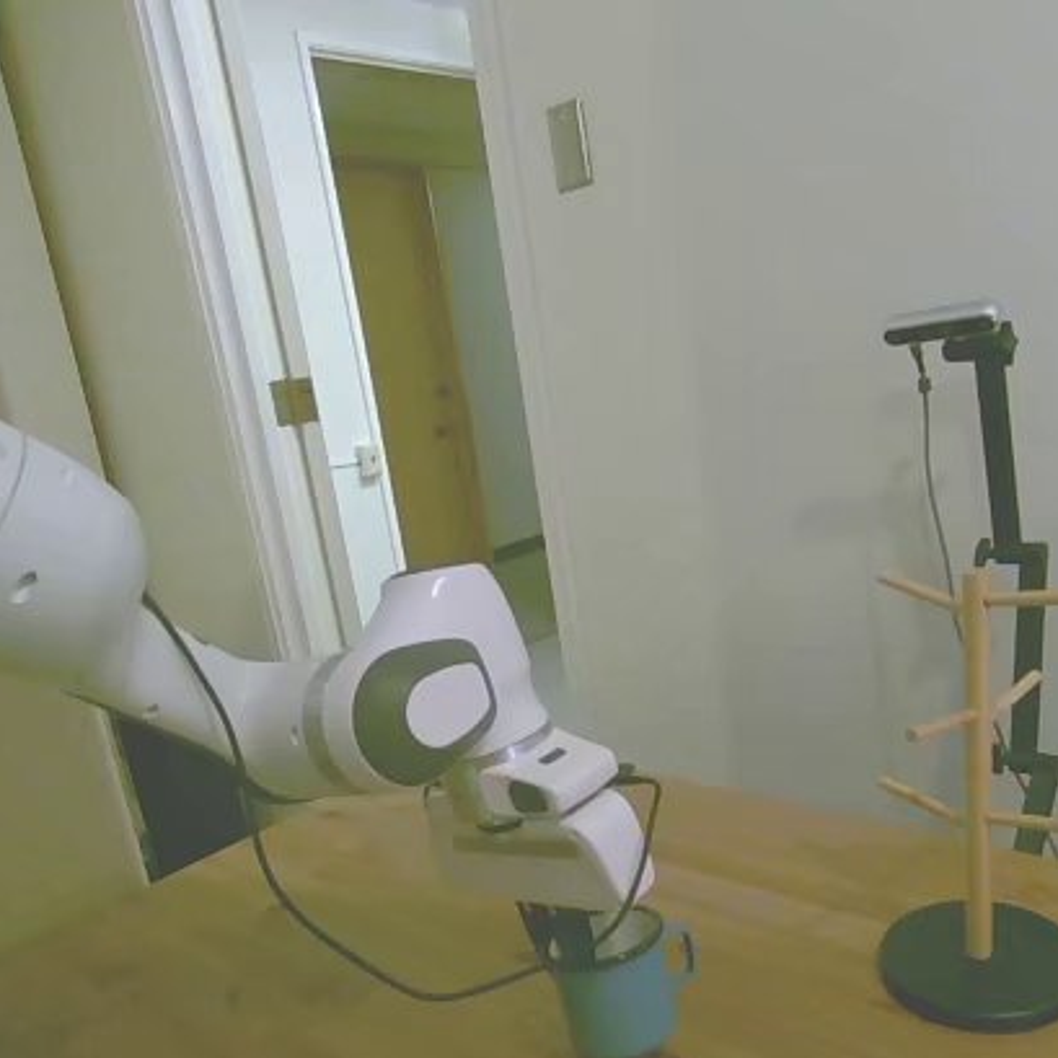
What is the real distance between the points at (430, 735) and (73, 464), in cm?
24.5
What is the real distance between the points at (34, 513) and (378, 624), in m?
0.235
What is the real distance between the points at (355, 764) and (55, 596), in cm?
20.4
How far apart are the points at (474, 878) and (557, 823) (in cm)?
13.7
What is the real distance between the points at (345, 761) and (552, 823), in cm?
14.7
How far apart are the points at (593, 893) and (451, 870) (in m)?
0.154
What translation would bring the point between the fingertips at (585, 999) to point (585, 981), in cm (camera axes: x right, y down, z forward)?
0.0, -1.9, -1.4
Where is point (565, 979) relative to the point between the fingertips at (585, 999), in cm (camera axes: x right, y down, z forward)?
-1.5, -1.9, -1.0
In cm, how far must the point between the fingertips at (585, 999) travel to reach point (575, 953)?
5.0
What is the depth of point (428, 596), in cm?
66.5
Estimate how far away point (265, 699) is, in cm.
65.6
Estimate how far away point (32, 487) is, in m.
0.448
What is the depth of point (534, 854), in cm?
71.7
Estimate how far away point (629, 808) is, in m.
0.691
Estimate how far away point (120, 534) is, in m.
0.482
